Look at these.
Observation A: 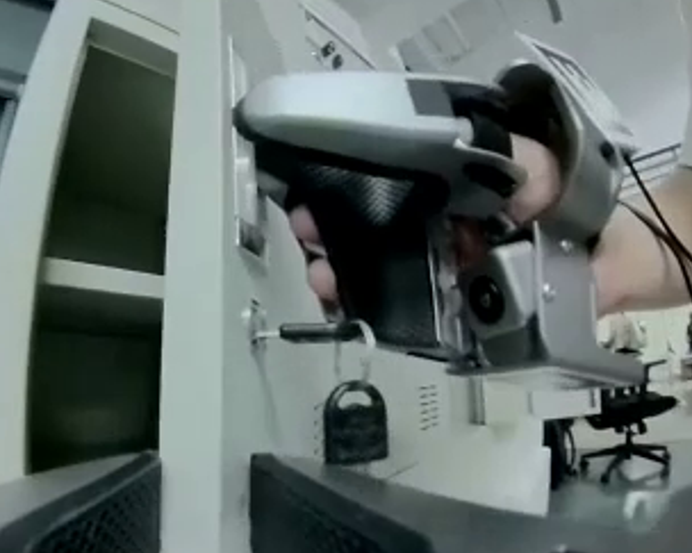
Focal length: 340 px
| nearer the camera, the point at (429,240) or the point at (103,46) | point at (429,240) |
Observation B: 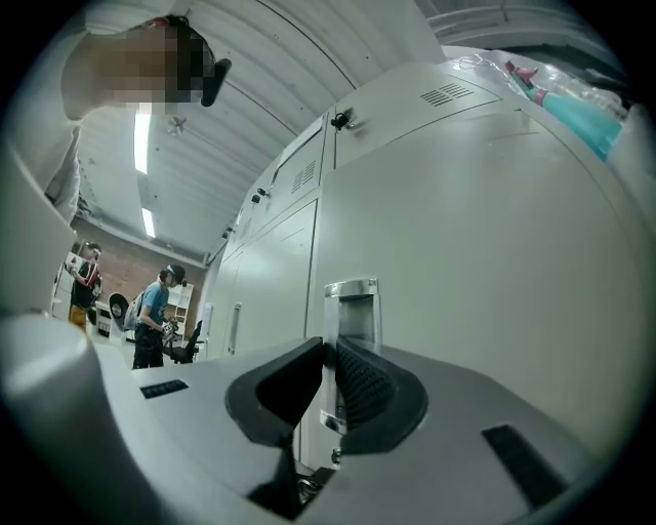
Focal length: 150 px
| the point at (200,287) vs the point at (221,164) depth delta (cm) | 206.8 |
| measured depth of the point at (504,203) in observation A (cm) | 14.1 |
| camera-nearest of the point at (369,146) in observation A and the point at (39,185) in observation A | point at (369,146) in observation A |
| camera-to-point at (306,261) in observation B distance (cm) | 18.1 |
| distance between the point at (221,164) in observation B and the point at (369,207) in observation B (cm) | 222.5 |
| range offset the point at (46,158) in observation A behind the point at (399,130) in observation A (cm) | 3.9 |
